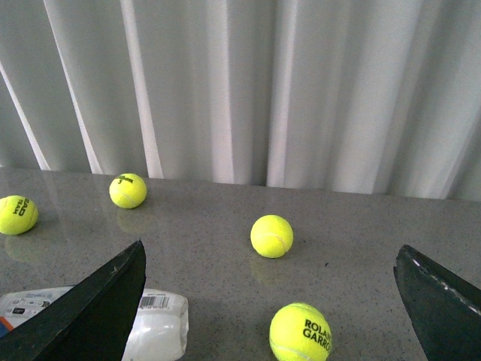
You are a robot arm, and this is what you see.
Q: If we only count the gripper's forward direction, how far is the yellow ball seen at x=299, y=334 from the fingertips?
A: The yellow ball seen at x=299, y=334 is 11.0 cm ahead.
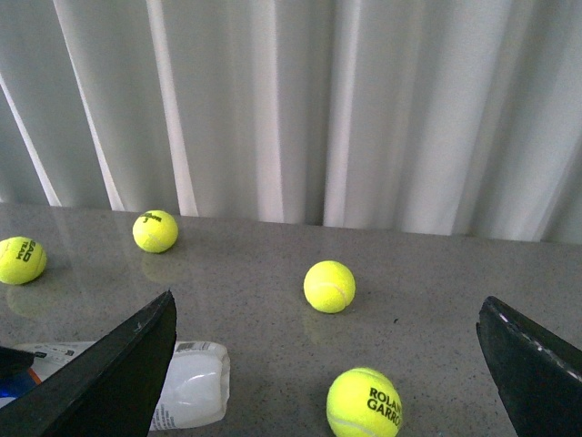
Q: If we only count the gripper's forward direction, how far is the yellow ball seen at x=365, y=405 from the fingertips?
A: The yellow ball seen at x=365, y=405 is 10.9 cm ahead.
